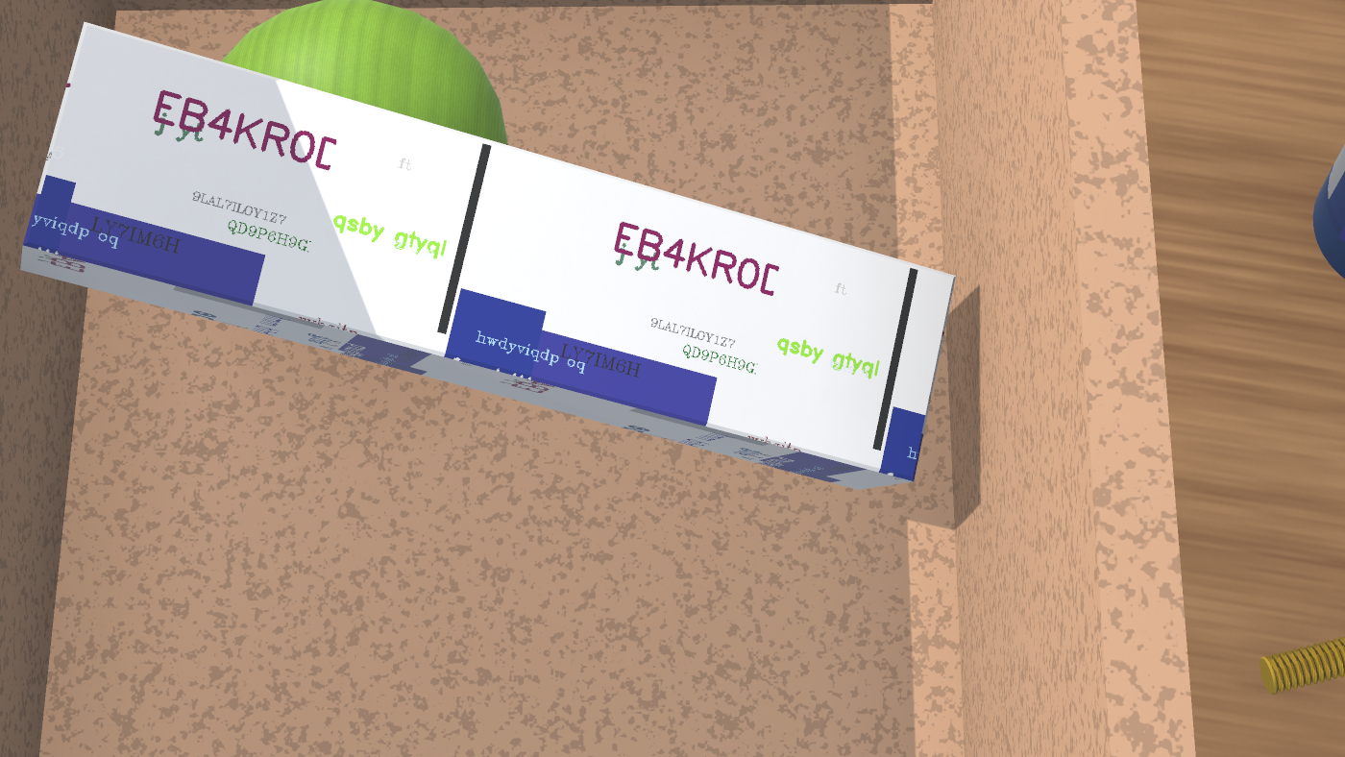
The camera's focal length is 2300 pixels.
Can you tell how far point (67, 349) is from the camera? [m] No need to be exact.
About 0.61 m.
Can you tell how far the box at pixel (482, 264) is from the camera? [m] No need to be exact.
About 0.50 m.
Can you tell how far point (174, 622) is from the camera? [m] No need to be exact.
About 0.59 m.
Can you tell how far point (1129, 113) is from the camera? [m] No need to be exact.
About 0.40 m.
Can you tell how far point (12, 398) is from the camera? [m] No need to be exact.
About 0.56 m.
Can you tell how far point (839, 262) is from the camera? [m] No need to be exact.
About 0.52 m.
